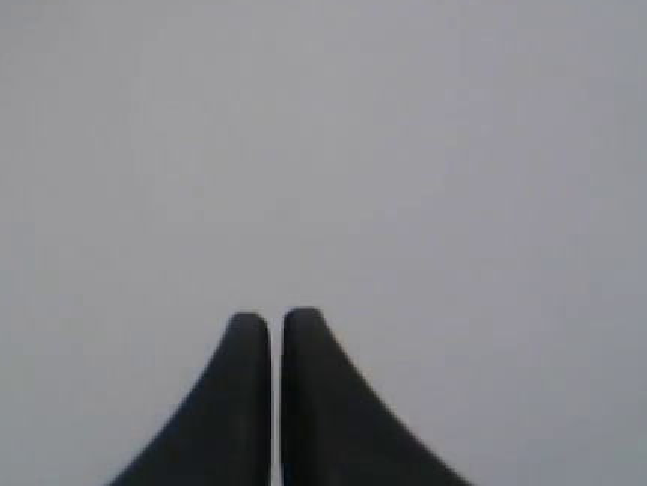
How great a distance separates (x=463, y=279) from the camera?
11.62 inches

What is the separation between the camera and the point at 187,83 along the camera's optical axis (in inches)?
13.47

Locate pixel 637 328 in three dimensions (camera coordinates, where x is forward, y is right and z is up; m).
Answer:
(0.279, 0.111, -0.029)

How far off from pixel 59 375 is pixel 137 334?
4.0 centimetres

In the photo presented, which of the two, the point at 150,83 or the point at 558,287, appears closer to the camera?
the point at 558,287

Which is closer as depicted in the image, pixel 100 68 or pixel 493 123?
pixel 493 123

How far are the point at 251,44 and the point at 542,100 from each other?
0.431 feet

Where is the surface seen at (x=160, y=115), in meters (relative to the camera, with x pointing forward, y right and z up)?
(0.342, -0.077, 0.060)

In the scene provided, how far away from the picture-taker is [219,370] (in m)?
0.097

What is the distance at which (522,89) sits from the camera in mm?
307

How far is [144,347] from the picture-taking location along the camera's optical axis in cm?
31.9

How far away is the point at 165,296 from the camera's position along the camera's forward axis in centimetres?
32.1

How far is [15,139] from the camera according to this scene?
35.9cm

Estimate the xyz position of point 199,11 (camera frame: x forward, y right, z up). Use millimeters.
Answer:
(350, -60, 112)

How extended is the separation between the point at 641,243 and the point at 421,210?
8.0 centimetres

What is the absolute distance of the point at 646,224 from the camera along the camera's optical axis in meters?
0.286

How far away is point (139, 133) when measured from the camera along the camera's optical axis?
34.2 centimetres

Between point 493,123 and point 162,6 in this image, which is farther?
point 162,6

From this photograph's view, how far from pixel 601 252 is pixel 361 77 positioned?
0.120 meters

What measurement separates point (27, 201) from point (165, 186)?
72 mm

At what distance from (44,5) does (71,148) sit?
8.7 centimetres
